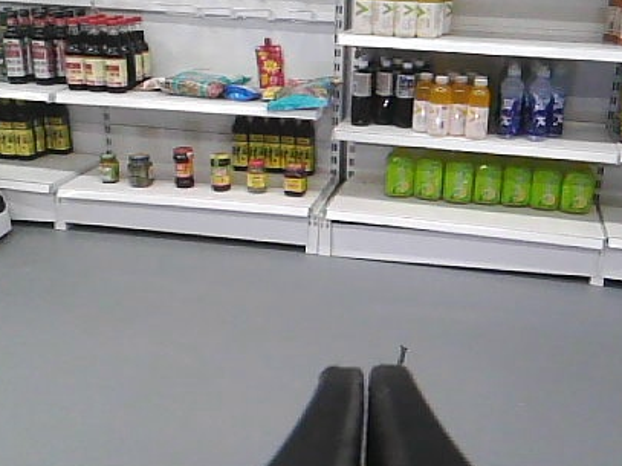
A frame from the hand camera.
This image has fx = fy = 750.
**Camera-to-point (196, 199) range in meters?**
That's 2.55 meters.

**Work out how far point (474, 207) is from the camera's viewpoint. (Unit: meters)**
Maybe 2.48 meters.

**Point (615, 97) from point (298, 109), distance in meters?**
They're about 1.05 meters apart.

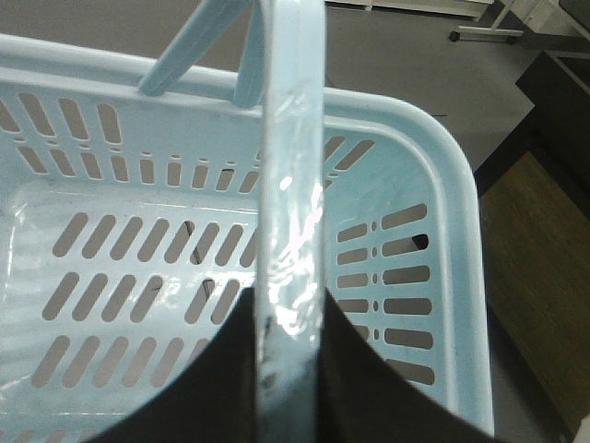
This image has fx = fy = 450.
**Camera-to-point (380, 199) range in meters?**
That's 0.27 meters.

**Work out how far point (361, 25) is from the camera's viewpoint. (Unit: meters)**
Maybe 2.53 meters.

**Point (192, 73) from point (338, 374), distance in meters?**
They're about 0.16 meters apart.

